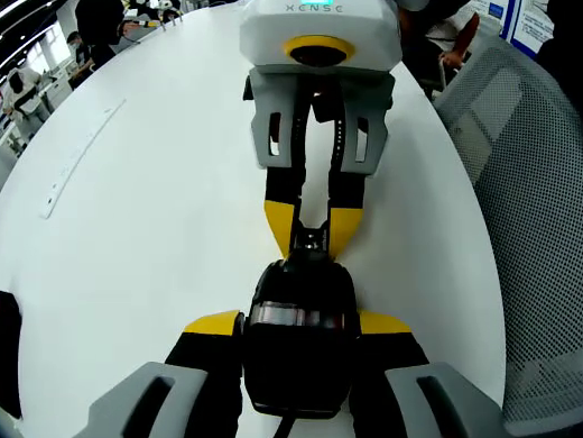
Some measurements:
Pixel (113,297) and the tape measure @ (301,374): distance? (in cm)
The distance is about 19.6 cm.
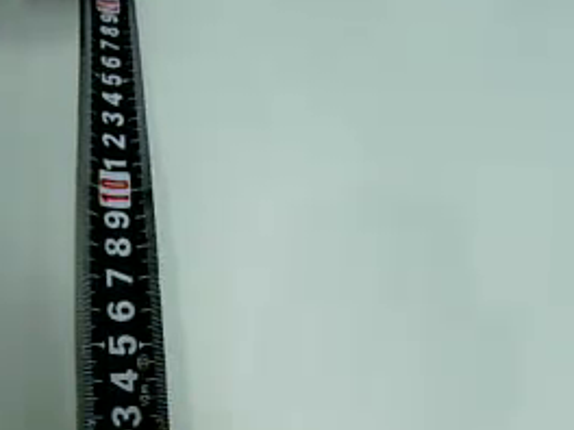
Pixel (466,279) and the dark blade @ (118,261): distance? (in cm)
The distance is about 12.8 cm.
